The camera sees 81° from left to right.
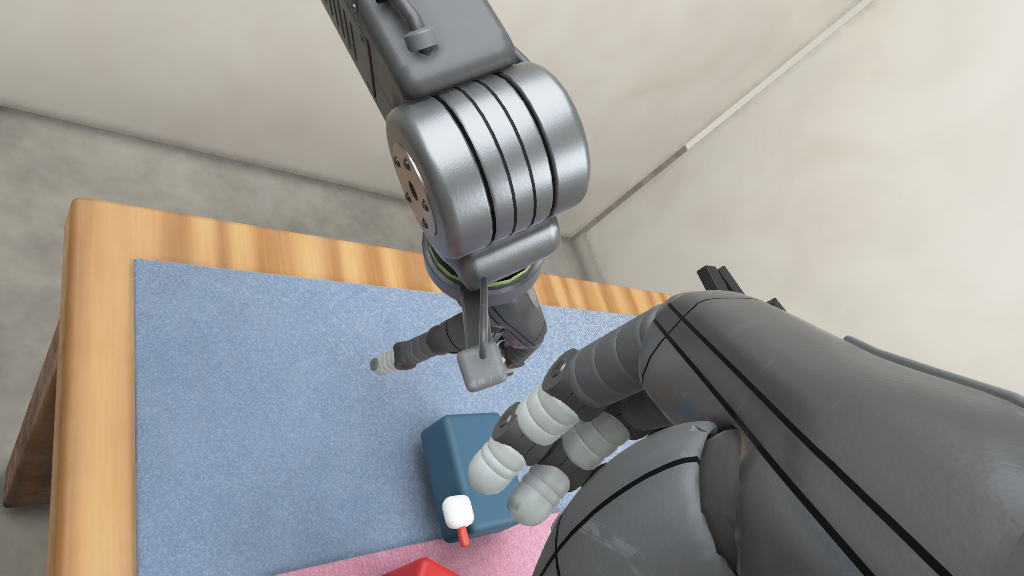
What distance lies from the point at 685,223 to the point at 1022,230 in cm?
93.7

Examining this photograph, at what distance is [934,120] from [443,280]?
72.04 inches

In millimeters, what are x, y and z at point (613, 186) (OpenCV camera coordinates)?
(389, -389, 2303)

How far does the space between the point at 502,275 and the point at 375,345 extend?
1.502 feet

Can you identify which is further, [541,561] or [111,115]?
[111,115]

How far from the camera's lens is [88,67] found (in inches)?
50.87

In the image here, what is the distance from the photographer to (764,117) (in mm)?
1984

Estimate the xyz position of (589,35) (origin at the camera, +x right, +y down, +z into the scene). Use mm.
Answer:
(208, -677, 1611)

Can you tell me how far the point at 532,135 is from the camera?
0.756 ft

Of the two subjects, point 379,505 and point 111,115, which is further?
point 111,115

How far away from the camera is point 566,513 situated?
0.086 metres

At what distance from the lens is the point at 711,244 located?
6.823 ft

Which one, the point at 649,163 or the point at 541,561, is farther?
the point at 649,163

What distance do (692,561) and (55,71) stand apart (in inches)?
64.56

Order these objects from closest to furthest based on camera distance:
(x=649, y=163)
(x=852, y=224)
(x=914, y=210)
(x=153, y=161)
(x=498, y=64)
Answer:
(x=498, y=64), (x=153, y=161), (x=914, y=210), (x=852, y=224), (x=649, y=163)

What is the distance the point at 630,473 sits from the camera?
78mm

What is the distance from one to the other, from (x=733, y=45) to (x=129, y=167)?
167.9cm

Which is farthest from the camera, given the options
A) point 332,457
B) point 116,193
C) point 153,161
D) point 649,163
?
point 649,163

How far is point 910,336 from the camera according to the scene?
5.314ft

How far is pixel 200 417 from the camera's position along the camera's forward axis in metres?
0.543

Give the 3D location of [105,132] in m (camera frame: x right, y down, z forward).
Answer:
(-0.975, -0.373, 1.442)

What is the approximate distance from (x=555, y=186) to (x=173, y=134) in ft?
5.158

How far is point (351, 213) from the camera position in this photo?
5.977 feet
